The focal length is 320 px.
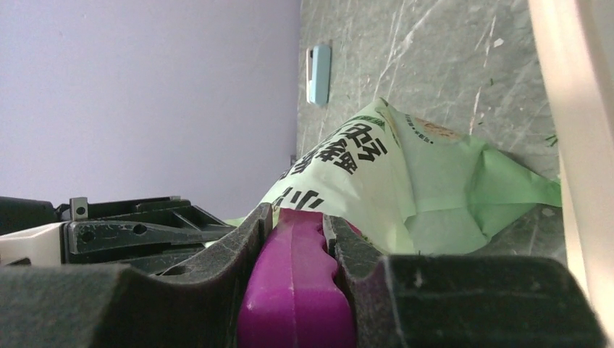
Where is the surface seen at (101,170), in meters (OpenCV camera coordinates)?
(-0.442, -0.005, 0.653)

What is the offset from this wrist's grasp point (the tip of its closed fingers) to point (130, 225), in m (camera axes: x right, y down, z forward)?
(-0.134, 0.022, 0.090)

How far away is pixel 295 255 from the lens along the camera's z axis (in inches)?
3.71

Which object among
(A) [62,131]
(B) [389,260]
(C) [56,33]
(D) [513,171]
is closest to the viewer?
(B) [389,260]

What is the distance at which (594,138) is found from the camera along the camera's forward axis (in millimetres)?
104

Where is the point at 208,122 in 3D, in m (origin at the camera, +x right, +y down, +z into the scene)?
(-0.232, -0.111, 0.701)

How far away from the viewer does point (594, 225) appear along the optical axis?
4.54 inches

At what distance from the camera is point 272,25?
26.95 inches

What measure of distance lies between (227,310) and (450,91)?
30.8cm

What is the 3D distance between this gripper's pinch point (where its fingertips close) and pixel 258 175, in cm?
64.6

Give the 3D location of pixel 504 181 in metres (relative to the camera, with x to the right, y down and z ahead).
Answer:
(0.141, 0.007, 0.229)

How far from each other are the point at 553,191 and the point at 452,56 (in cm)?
15.9

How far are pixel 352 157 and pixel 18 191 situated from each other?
2.445 feet

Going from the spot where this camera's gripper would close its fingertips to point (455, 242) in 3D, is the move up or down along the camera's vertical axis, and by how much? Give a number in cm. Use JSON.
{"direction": "down", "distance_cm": 3.4}

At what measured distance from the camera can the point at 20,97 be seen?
574 mm

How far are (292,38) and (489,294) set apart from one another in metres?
0.748

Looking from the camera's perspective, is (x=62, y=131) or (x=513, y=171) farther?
(x=62, y=131)

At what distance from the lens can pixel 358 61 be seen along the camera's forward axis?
0.471 metres

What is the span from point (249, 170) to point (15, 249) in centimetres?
56.5

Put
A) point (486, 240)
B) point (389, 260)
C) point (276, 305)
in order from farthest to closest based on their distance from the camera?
point (486, 240) → point (276, 305) → point (389, 260)

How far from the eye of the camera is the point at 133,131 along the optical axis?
2.144 feet

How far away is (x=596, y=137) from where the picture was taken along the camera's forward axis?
4.06 inches

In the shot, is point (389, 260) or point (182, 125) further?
point (182, 125)

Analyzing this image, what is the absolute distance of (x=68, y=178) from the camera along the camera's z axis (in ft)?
2.087

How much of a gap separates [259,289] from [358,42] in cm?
45.9

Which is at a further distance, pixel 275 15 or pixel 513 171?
pixel 275 15

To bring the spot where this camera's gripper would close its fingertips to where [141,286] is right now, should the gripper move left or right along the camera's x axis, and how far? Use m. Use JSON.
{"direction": "left", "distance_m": 0.017}
